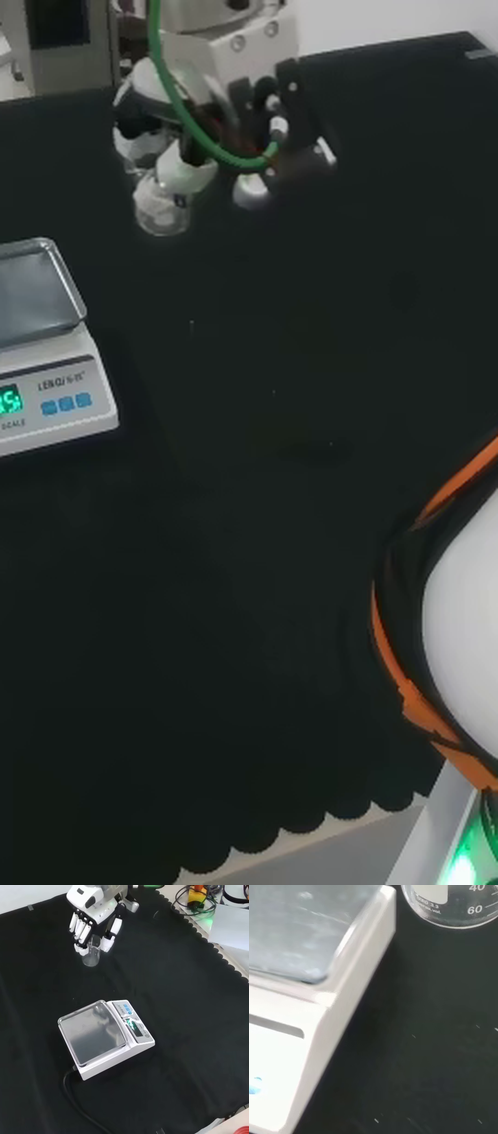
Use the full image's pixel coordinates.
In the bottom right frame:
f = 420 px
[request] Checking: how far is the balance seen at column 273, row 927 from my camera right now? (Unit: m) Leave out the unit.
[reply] 0.325
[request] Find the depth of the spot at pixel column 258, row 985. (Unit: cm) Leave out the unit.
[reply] 31.0
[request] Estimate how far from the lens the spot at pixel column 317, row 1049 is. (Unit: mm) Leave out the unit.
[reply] 298
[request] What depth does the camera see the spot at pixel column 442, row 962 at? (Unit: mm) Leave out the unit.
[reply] 405
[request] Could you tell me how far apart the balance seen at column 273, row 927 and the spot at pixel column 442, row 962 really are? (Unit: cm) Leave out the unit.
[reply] 16.3
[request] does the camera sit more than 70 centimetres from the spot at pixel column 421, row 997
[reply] no
